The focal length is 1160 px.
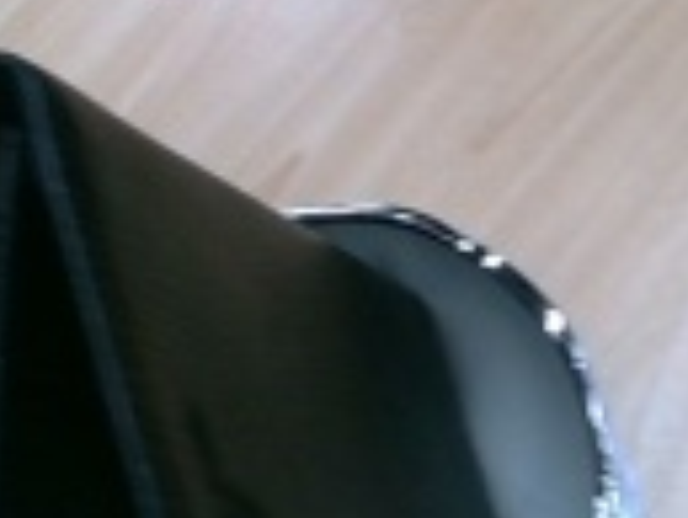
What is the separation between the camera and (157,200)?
0.173 m

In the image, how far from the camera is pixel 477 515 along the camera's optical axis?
0.267 m

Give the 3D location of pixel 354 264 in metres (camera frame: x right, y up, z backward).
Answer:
(0.002, -0.001, -0.263)

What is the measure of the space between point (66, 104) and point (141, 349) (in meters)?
0.038

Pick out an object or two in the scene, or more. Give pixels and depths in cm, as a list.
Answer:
- black wallet (237, 440): 16.4 cm
- white bowl (557, 387): 27.2 cm

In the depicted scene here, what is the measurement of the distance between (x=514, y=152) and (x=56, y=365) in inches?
10.68

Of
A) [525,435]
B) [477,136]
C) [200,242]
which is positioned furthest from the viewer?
[477,136]

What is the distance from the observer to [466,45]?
42.7cm

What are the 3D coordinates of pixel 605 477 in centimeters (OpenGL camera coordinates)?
(5.8, -4.8, -26.5)

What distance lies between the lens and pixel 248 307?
191mm

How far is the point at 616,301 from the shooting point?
365 mm

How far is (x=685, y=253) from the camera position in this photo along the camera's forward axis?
14.46 inches

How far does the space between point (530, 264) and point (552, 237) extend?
12 mm

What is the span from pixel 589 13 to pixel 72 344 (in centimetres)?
31.4

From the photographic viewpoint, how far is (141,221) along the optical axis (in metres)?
0.165

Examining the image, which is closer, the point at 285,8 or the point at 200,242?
the point at 200,242

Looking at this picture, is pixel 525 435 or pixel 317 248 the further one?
pixel 525 435

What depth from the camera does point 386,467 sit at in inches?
8.81
